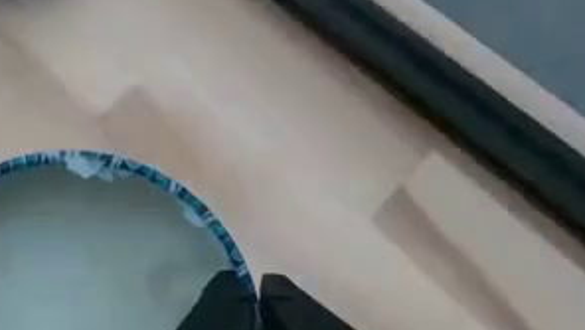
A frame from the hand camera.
- the surface at (360,253) camera depth: 262 mm.
- distance camera to the surface at (457,281): 260 mm.
- additional distance the surface at (518,236) beyond the surface at (297,313): 178 mm.
